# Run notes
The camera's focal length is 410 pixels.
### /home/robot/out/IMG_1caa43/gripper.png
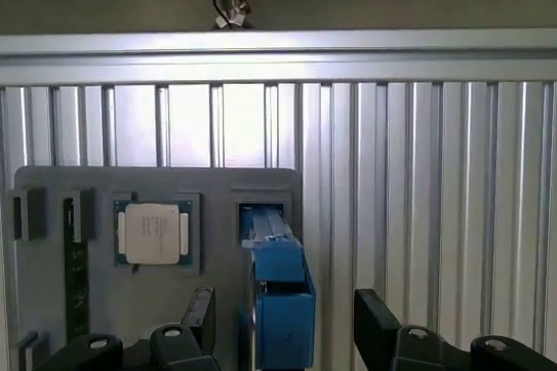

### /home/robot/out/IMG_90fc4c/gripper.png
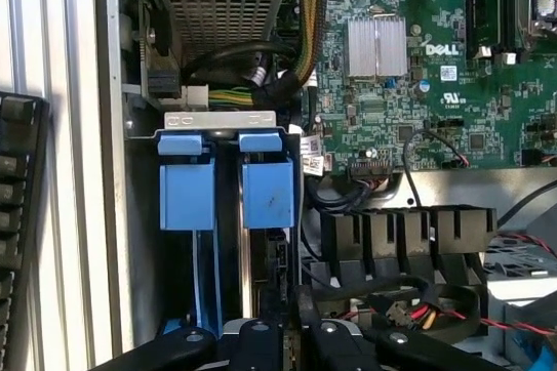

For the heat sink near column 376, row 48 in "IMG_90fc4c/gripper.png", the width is 1.7 inches.
